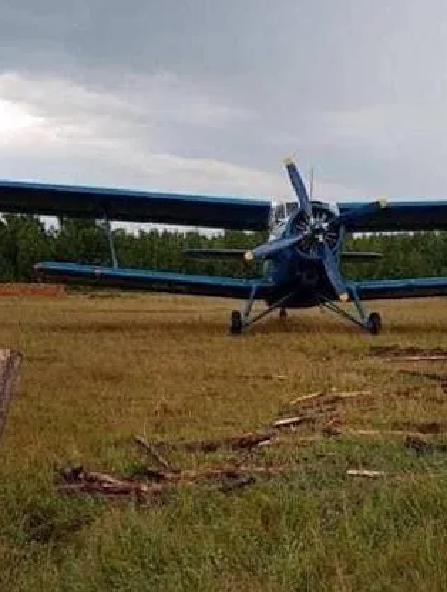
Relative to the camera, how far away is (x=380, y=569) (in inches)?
137

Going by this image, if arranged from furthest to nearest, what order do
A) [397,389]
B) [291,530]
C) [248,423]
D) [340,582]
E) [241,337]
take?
[241,337]
[397,389]
[248,423]
[291,530]
[340,582]

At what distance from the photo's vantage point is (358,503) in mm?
4467

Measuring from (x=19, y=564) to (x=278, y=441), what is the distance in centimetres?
266

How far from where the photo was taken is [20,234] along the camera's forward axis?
78965 millimetres

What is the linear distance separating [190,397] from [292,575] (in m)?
5.12

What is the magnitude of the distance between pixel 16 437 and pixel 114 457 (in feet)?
3.77

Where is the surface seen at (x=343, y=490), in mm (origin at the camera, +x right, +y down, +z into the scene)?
(717, 1162, 4657)

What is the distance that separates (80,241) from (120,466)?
76.2m

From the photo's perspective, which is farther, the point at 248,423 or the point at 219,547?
the point at 248,423

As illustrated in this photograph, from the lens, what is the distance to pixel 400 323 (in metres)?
20.9

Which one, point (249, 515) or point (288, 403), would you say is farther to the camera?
point (288, 403)

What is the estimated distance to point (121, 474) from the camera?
5277 mm

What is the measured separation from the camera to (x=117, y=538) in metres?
3.99

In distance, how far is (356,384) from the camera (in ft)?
30.4

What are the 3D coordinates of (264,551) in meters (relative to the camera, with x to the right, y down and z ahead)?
(0.19, 1.25, 3.81)

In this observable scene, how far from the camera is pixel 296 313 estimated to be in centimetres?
2779

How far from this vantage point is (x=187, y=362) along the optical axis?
39.0 ft

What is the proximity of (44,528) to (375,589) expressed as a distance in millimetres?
1900

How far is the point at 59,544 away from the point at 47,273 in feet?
52.2

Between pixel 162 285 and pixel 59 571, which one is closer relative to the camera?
pixel 59 571

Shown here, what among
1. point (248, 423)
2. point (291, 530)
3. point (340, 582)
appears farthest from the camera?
point (248, 423)

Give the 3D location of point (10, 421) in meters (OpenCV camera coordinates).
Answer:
(-1.87, 1.12, 7.18)
